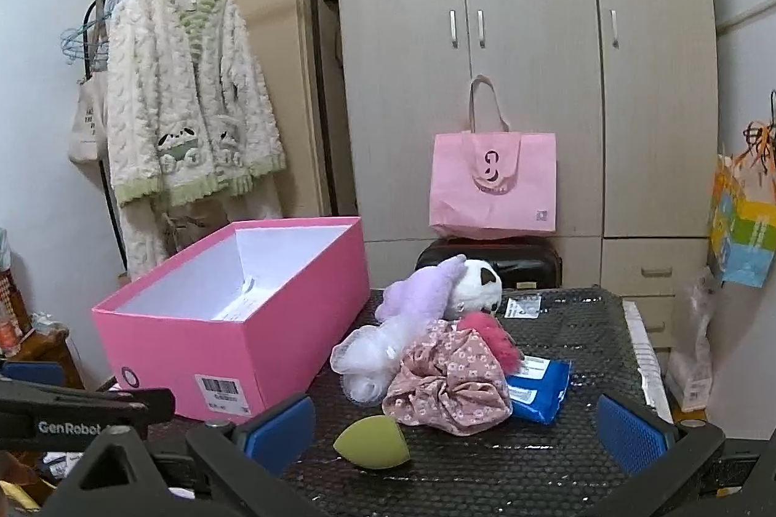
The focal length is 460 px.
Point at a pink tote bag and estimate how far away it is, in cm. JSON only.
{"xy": [492, 185], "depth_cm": 110.9}
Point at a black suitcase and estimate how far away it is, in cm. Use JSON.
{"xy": [527, 263], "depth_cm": 108.2}
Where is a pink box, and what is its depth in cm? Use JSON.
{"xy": [202, 322], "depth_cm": 32.2}
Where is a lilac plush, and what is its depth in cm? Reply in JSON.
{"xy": [421, 296], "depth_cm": 46.2}
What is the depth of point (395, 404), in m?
0.38
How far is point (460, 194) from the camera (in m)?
1.12
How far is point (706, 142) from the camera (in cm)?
110.2
